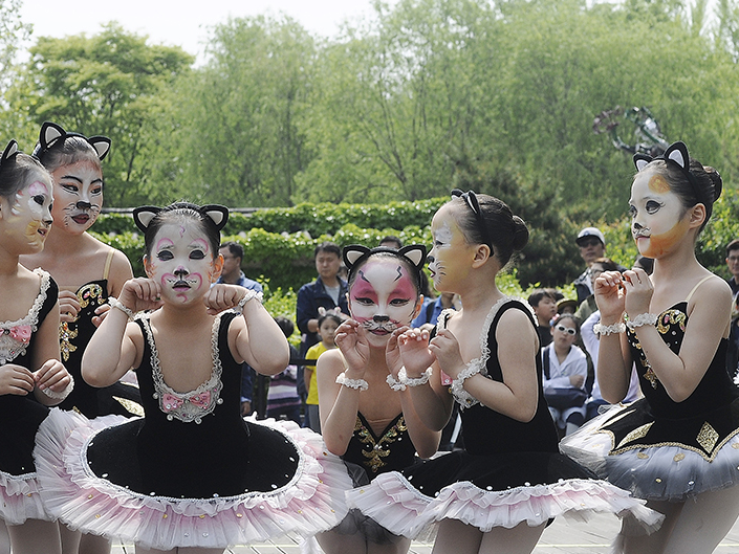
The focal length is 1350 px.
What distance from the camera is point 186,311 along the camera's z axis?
14.5 feet

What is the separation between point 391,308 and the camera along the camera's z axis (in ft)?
14.8

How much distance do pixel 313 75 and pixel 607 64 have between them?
9770mm

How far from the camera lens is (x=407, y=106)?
44682mm

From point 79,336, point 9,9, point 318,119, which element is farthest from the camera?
point 318,119

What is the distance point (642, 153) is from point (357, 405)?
1.40 meters

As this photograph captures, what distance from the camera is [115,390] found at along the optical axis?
4.97m

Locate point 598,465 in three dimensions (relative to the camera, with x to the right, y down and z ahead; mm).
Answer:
(781, 647, 4685)

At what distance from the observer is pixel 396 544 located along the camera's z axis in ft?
15.0

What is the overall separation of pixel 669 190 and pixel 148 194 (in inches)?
1824

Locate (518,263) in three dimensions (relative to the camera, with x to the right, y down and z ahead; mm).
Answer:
(3176, -293, 29150)

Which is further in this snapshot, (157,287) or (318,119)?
(318,119)

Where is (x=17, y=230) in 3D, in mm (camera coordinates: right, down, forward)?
(-1162, -152, 4394)

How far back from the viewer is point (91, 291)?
495 centimetres

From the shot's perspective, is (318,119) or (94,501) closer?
(94,501)

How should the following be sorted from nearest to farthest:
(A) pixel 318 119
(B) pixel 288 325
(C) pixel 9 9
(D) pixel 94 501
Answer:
1. (D) pixel 94 501
2. (B) pixel 288 325
3. (C) pixel 9 9
4. (A) pixel 318 119

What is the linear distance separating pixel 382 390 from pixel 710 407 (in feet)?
3.58

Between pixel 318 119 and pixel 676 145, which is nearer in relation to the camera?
pixel 676 145

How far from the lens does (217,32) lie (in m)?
46.3

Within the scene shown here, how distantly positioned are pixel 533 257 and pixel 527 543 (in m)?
25.9

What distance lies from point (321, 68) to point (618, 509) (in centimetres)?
4242

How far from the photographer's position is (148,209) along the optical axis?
4447 millimetres

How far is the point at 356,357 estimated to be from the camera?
177 inches
